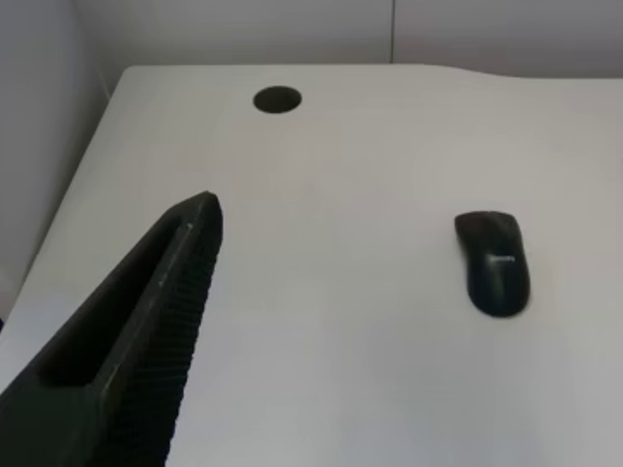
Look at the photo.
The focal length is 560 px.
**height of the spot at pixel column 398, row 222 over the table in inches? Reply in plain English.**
Relative to the table, the height of the spot at pixel column 398, row 222 is 0.0 inches.

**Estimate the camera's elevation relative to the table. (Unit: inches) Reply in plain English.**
The camera is 15.3 inches above the table.

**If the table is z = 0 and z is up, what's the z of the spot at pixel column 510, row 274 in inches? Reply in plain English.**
Measured up from the table, the spot at pixel column 510, row 274 is at 1.2 inches.

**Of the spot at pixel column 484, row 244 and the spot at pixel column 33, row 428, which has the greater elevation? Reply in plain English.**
The one that's higher is the spot at pixel column 33, row 428.

